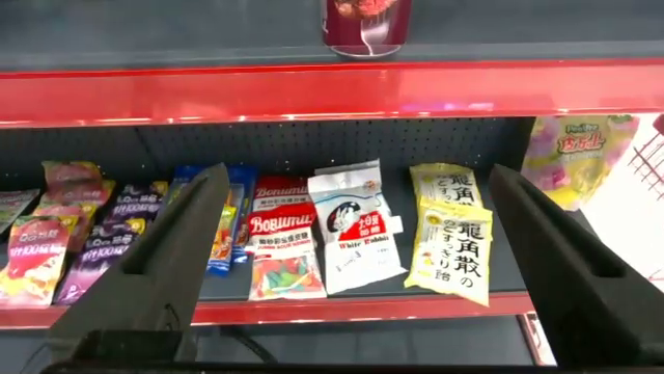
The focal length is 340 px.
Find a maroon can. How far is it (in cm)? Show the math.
Location: (365, 26)
Edges: (323, 29), (407, 29)
Size in pixels = 407 - 323 = 84 px
Real size ≈ 6.0 cm
Distance from the camera = focal length × real size / size in pixels = 340 × 6.0 / 84 = 24.3 cm
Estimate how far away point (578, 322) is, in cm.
7.8
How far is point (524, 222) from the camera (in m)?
0.101
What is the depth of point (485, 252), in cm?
58.0
